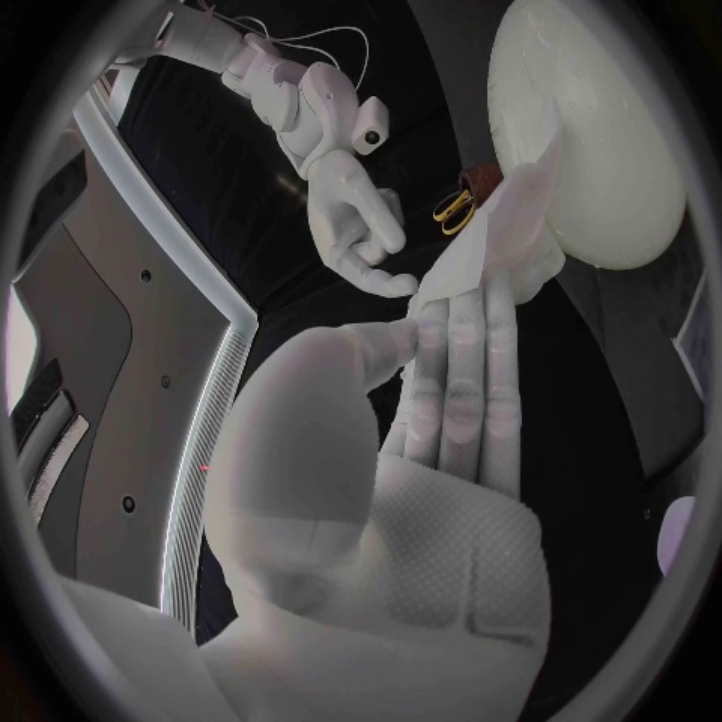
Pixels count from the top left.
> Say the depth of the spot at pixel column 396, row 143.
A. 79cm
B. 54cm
A
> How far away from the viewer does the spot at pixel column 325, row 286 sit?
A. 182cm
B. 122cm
B
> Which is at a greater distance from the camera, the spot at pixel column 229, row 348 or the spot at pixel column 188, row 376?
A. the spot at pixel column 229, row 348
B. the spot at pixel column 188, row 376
A
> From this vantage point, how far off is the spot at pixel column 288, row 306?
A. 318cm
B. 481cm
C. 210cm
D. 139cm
D
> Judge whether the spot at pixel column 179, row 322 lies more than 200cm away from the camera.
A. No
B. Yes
A
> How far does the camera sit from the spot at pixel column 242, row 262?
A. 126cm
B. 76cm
A
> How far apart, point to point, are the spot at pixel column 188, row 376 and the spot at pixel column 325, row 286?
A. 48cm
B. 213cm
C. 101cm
C
